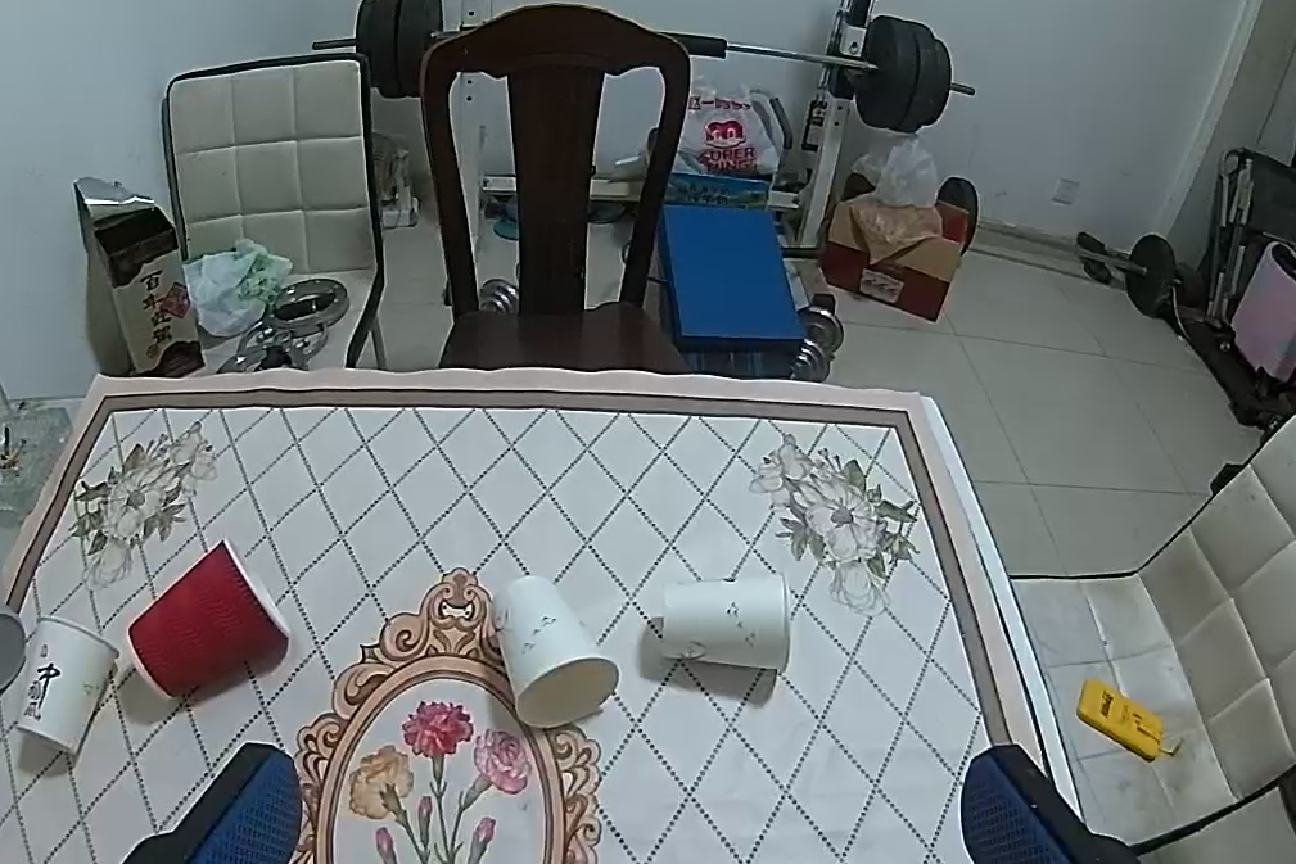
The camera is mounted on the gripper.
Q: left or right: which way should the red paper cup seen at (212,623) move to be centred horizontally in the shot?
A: Right
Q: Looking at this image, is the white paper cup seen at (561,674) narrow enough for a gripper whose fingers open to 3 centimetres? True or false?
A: False
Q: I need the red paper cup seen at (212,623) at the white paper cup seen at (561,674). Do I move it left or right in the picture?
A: Right
